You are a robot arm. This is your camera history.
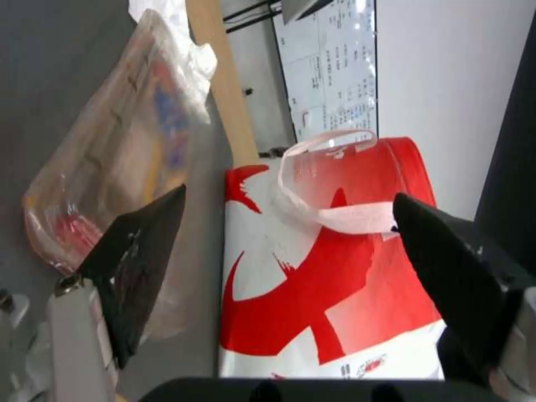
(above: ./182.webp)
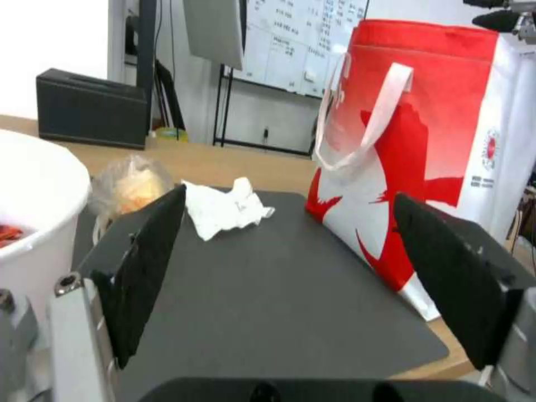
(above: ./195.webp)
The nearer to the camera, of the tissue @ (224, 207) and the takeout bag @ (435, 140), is the takeout bag.
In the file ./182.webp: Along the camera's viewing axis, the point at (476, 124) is 2930mm out.
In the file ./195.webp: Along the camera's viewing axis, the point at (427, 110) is 332mm out.
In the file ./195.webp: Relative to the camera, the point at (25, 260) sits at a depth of 172mm.
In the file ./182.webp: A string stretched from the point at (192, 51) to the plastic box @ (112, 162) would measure 206mm.
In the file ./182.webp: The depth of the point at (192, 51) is 366mm.
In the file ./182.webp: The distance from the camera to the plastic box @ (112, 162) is 206mm.
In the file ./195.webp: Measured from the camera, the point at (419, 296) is 373mm away.
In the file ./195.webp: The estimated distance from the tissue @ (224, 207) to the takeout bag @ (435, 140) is 317mm.
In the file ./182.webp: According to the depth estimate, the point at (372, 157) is 327mm from the camera.
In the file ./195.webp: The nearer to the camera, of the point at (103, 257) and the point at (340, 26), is the point at (103, 257).
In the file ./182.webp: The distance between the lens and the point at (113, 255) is 78mm.
